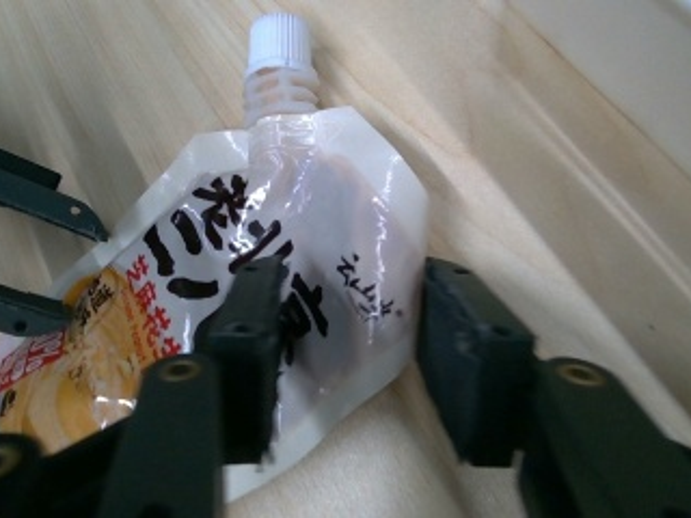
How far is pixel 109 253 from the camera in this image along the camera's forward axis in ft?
0.48

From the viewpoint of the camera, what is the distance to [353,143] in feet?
0.38

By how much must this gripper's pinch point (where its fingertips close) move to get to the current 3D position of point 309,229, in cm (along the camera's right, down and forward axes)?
(-0.7, -1.4, 0.1)

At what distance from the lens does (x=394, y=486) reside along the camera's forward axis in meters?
0.11

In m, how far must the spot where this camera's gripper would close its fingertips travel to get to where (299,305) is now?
0.02

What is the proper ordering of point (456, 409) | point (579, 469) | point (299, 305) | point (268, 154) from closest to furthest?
point (579, 469), point (456, 409), point (299, 305), point (268, 154)

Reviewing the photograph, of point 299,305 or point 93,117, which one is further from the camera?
point 93,117

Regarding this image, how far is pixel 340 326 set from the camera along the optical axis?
0.10m

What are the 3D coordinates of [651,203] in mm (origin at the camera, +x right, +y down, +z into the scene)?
(64, -12, 104)

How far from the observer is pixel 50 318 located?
12.4 centimetres

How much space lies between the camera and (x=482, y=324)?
7.1cm

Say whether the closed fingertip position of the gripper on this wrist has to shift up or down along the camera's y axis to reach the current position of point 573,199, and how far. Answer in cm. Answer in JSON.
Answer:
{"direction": "up", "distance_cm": 2.0}

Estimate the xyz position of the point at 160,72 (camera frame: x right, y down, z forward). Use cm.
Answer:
(-6.3, -6.4, 15.5)

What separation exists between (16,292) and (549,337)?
13.9cm

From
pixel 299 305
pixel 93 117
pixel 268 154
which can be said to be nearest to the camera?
pixel 299 305

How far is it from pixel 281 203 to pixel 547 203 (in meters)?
0.06

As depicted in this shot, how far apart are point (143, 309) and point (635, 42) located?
0.13 meters

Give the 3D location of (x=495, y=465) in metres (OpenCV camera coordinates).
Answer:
(0.023, 0.032, 0.076)

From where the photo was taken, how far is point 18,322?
0.403 ft

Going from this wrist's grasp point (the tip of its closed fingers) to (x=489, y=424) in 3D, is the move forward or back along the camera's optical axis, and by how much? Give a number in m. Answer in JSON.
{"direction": "back", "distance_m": 0.040}

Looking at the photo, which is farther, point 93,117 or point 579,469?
point 93,117

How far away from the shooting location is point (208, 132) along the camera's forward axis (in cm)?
13.0

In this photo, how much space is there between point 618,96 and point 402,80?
0.163 ft

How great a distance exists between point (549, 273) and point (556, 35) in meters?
0.06

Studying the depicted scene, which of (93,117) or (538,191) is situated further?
(93,117)

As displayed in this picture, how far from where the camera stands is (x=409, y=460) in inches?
4.28

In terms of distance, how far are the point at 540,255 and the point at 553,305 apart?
0.037 feet
